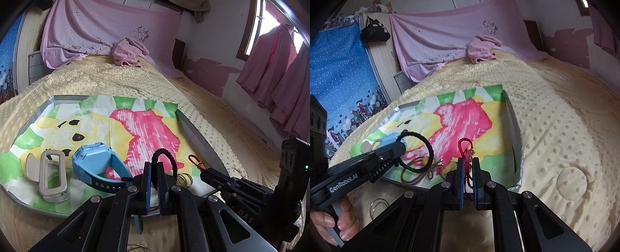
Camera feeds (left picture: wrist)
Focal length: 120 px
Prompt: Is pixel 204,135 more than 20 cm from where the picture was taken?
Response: yes

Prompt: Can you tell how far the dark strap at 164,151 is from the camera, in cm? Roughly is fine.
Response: 14 cm

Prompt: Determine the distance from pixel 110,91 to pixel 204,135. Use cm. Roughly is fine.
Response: 32 cm

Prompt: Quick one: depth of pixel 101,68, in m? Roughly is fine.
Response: 0.60 m

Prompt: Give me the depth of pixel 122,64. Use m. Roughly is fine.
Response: 0.75 m

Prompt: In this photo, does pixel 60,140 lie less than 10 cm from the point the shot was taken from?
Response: no

